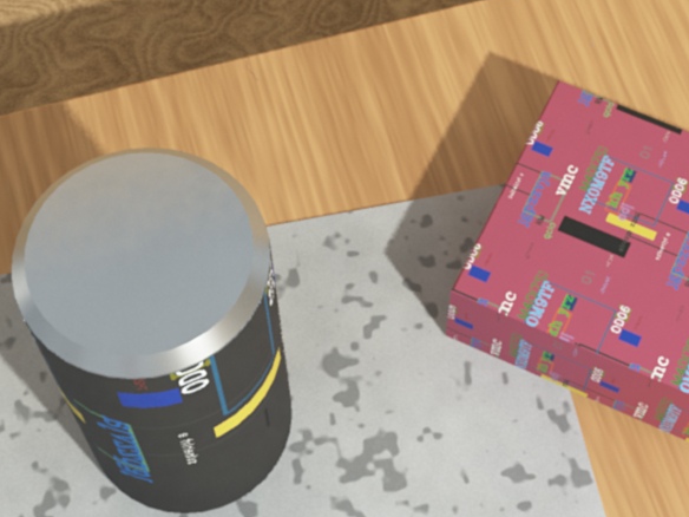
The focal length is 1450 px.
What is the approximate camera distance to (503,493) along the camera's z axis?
0.47 m

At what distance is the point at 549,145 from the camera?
19.00 inches

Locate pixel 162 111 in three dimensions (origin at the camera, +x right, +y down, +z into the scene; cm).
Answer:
(-6.7, -5.4, 53.6)

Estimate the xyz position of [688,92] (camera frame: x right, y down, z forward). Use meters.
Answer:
(0.127, -0.061, 0.536)

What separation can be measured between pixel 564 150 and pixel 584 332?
0.07 m

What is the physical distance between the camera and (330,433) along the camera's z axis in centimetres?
47.6

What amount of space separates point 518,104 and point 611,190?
0.240 feet

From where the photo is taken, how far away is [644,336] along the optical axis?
45.1cm

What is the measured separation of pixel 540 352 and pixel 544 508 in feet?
0.16

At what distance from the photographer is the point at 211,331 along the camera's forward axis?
36.1 cm

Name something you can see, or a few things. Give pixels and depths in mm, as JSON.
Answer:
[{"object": "can", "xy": [159, 324], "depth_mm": 361}]

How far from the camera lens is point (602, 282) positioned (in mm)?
459

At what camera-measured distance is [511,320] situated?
18.00 inches

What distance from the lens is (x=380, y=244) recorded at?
1.666ft
